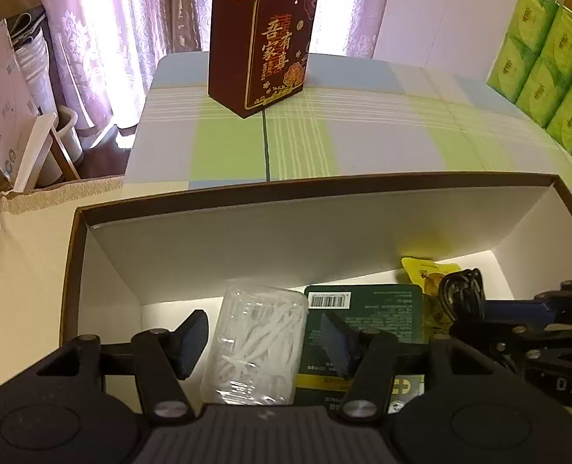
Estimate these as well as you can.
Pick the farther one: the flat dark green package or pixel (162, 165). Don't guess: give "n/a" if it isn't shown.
Pixel (162, 165) is deeper.
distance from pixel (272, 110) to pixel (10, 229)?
Around 0.642 m.
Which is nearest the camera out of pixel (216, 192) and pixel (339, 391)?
Pixel (216, 192), it seems.
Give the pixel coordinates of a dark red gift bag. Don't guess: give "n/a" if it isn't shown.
(268, 49)
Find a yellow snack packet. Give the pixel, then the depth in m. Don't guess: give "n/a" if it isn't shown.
(419, 270), 0.241 m
